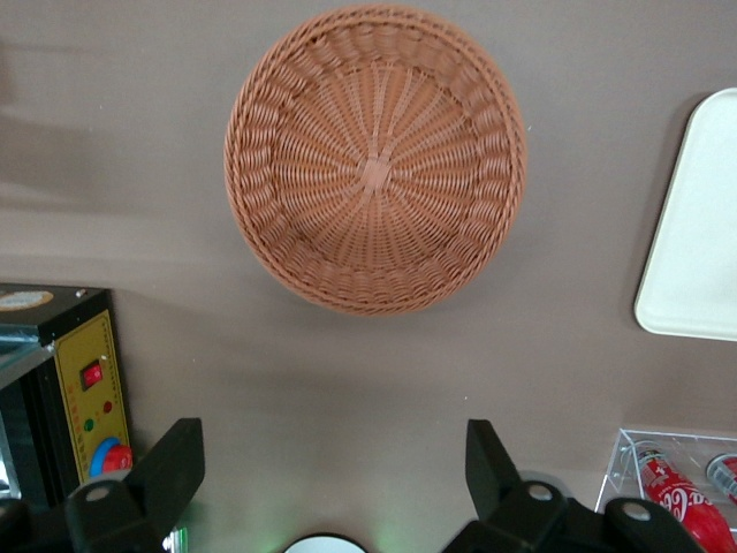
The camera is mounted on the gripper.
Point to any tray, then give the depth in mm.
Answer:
[696, 255], 496 mm
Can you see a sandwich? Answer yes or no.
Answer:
no
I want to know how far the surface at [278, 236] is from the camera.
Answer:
The surface at [278, 236] sits about 476 mm away.
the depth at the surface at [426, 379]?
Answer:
Maybe 560 mm.
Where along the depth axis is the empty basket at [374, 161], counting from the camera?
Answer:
Depth: 469 mm.
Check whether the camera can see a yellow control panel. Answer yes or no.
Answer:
yes
